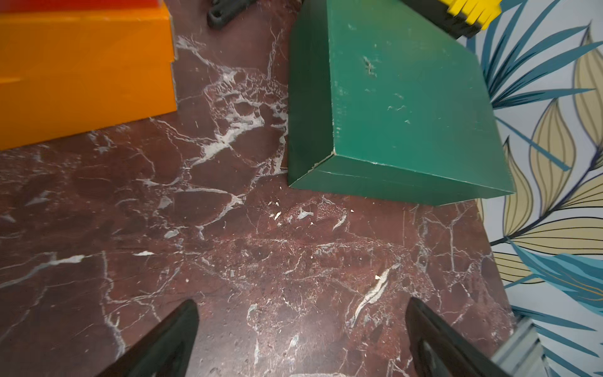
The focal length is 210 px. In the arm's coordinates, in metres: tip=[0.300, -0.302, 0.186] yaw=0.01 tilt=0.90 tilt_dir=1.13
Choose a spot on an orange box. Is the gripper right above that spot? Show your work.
Orange box: at (61, 105)
Going straight down, the gripper lands at: (230, 280)
Gap right in the image ≈ -0.151 m
Gap up in the image ≈ 0.131 m
Image right, in the arm's axes = (cos(yaw), sin(yaw)) = (cos(0.01), sin(0.01)) = (1.000, 0.010)
Image up, in the arm's axes = (-sin(yaw), cos(yaw)) = (-0.010, 1.000)
Move = gap right × image right + gap up × image up = -0.151 × (1.000, 0.010) + 0.131 × (-0.010, 1.000) = (-0.152, 0.129) m
New position = tip + move = (0.300, -0.302) + (-0.152, 0.129) = (0.148, -0.173) m
Distance to move = √((-0.152)² + 0.129²) = 0.199 m
Lined up (within 0.02 m)? 0.199 ≥ 0.02, so no
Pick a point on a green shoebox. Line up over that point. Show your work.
Green shoebox: at (394, 132)
Going straight down, the gripper lands at: (230, 280)
Gap right in the image ≈ 0.136 m
Gap up in the image ≈ 0.142 m
Image right, in the arm's axes = (cos(yaw), sin(yaw)) = (cos(0.01), sin(0.01)) = (1.000, 0.010)
Image up, in the arm's axes = (-sin(yaw), cos(yaw)) = (-0.010, 1.000)
Move = gap right × image right + gap up × image up = 0.136 × (1.000, 0.010) + 0.142 × (-0.010, 1.000) = (0.135, 0.143) m
New position = tip + move = (0.300, -0.302) + (0.135, 0.143) = (0.435, -0.159) m
Distance to move = √(0.135² + 0.143²) = 0.197 m
Lined up before moving (within 0.02 m)? 0.197 ≥ 0.02, so no
